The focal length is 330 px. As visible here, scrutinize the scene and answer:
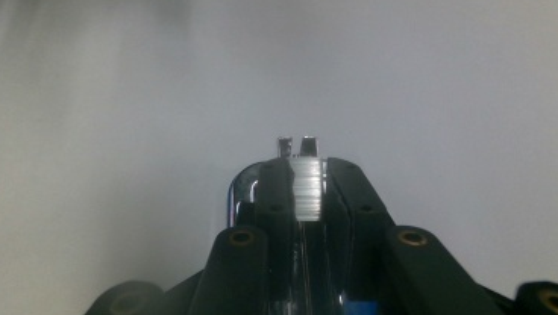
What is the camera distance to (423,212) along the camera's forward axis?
0.149 metres

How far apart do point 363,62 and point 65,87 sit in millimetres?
172

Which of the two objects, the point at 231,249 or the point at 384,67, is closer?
the point at 231,249

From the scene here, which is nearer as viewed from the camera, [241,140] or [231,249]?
[231,249]

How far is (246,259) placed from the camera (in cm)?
6.3

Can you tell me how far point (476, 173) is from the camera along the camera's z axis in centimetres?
15.9

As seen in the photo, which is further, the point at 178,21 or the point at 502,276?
the point at 178,21

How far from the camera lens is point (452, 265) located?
60 mm

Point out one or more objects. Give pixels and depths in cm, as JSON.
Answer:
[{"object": "metal channel", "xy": [307, 200], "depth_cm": 9.0}]

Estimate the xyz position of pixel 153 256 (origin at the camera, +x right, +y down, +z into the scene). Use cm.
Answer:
(-5.3, 4.2, 13.8)

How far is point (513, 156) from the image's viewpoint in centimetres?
16.4

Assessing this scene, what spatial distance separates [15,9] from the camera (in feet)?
0.727

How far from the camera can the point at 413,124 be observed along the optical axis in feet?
0.571

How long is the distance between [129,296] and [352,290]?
47 millimetres

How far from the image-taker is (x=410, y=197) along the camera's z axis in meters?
0.153

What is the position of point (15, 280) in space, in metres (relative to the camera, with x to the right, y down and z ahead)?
(-0.108, 0.051, 0.133)
